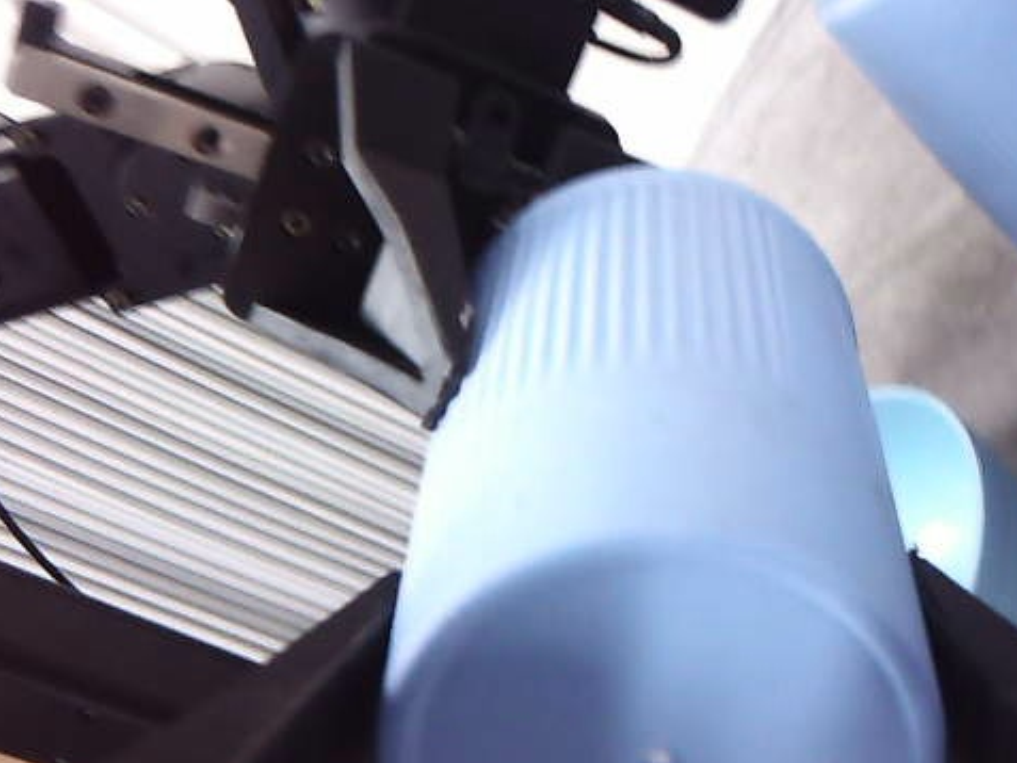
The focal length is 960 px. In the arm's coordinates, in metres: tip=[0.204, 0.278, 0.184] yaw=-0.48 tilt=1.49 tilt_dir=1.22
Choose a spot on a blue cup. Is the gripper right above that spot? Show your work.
Blue cup: at (941, 516)
Going straight down, the gripper lands at: (660, 600)
Offset right in the image ≈ -0.034 m (measured in the arm's xy plane; from this camera angle, the point appears right of the landing spot)
Offset up in the image ≈ 0.146 m
Image right, in the arm's axes = (cos(yaw), sin(yaw)) = (cos(-0.48), sin(-0.48)) = (0.887, -0.462)
Image up, in the arm's axes = (-sin(yaw), cos(yaw)) = (0.462, 0.887)
Move = offset right × image right + offset up × image up = -0.034 × (0.887, -0.462) + 0.146 × (0.462, 0.887) = (0.037, 0.145) m
New position = tip + move = (0.204, 0.278) + (0.037, 0.145) = (0.241, 0.423) m
Length of the move = √(0.037² + 0.145²) = 0.150 m
Lined up (within 0.02 m)? 0.150 ≥ 0.02, so no
